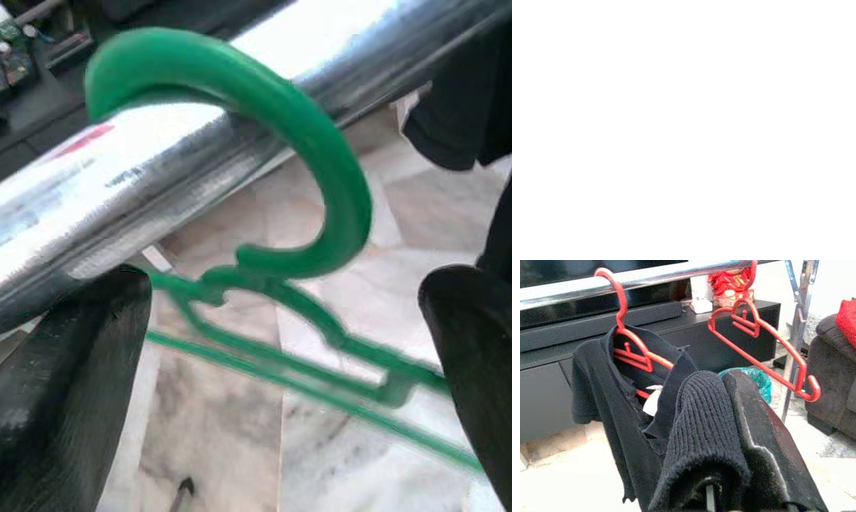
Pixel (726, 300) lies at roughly 118.5 cm from the camera.
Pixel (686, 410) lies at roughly 6.6 cm from the camera.
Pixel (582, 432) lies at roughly 120.5 cm from the camera.
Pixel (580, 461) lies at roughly 103.7 cm from the camera.
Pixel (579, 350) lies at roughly 34.7 cm from the camera.
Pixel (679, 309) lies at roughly 109.3 cm from the camera.
